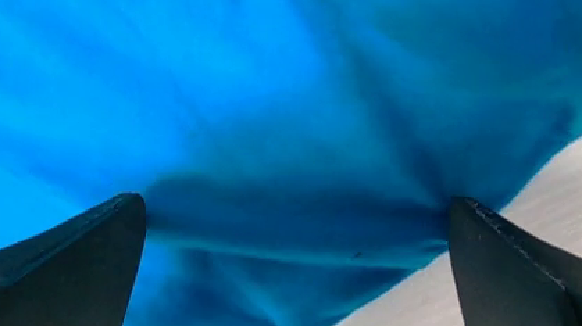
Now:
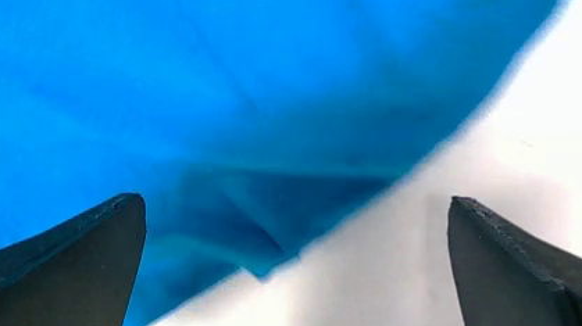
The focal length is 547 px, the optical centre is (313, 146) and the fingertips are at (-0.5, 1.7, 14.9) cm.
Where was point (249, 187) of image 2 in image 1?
[247, 272]
